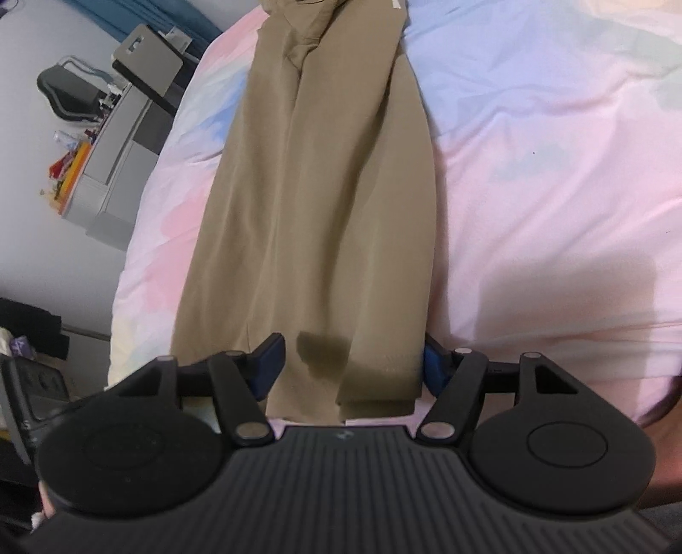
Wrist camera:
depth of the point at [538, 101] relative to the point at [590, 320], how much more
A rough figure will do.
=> roughly 2 inches
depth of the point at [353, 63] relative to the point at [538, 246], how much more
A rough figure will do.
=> roughly 4 inches
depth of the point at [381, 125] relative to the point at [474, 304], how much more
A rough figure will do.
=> roughly 2 inches
